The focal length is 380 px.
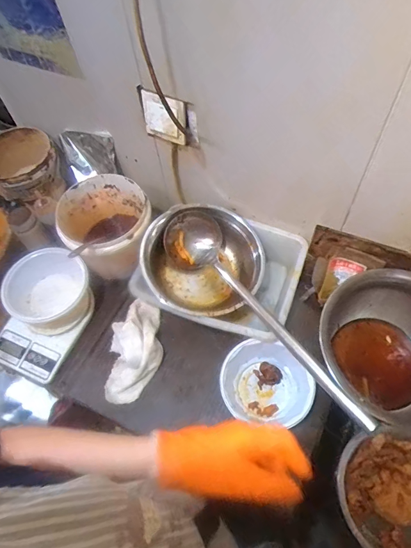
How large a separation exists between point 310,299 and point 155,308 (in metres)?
0.327

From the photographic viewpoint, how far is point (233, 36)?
1.931 ft

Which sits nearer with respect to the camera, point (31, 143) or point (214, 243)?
point (214, 243)

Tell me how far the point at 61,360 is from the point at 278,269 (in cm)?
50.0

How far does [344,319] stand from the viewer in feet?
2.540

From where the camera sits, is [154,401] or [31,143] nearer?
[154,401]

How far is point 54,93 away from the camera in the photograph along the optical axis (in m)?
1.091

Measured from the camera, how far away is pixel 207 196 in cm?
85.5

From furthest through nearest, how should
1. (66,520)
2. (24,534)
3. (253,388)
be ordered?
1. (253,388)
2. (66,520)
3. (24,534)

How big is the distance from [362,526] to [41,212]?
0.815m

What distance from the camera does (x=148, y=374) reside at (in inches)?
29.48

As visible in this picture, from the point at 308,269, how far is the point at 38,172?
0.638m

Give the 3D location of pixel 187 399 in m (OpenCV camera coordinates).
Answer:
(-0.034, 0.240, 0.728)

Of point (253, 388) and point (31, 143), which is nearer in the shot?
point (253, 388)

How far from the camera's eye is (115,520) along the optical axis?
1.046 ft

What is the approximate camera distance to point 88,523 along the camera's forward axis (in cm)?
29.9

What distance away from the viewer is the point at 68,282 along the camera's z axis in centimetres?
83.2

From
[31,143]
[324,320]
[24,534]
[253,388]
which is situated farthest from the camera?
[31,143]

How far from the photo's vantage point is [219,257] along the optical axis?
828 mm

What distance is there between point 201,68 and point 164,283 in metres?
0.415

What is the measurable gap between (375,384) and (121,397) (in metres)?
0.489

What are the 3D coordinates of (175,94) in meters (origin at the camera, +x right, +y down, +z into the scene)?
(-0.050, -0.305, 0.645)

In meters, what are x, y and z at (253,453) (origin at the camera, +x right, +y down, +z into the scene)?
(0.051, 0.190, 0.403)
